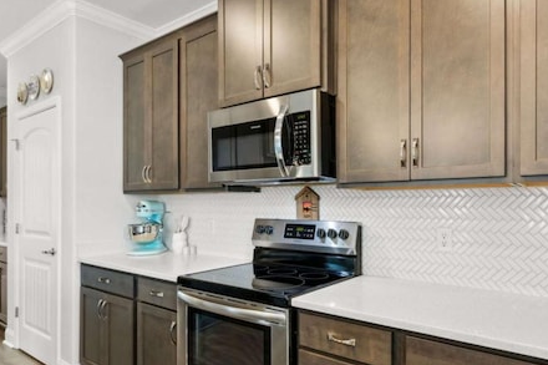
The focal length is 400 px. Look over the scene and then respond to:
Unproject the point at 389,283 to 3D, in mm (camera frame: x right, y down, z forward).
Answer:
(564, 493, 1917)

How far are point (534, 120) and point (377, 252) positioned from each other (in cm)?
102

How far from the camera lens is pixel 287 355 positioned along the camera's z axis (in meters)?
1.66

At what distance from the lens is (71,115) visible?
309 cm

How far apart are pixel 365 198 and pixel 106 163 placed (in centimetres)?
209

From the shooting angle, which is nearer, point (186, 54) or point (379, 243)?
point (379, 243)

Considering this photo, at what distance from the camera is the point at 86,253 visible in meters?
3.07

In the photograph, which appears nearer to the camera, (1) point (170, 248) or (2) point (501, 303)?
(2) point (501, 303)

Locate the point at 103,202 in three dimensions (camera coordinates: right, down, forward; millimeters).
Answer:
(-1277, 155, 3209)

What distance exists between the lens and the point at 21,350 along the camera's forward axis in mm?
3672

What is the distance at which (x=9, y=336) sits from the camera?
12.6 ft

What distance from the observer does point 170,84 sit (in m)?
2.91

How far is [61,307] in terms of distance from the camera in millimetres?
3109

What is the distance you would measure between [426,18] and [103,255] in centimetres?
265

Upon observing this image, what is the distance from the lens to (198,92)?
8.89ft

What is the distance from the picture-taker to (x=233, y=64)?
2.33 m

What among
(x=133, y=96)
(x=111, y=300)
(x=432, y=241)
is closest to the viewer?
(x=432, y=241)

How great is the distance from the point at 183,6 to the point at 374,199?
208 cm

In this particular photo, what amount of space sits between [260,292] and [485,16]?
143cm

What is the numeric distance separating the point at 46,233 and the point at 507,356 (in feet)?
10.7

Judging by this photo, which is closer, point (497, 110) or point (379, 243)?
point (497, 110)

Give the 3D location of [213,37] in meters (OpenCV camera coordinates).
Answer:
(-0.37, -0.90, 2.61)

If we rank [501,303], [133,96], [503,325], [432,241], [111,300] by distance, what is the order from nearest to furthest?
1. [503,325]
2. [501,303]
3. [432,241]
4. [111,300]
5. [133,96]
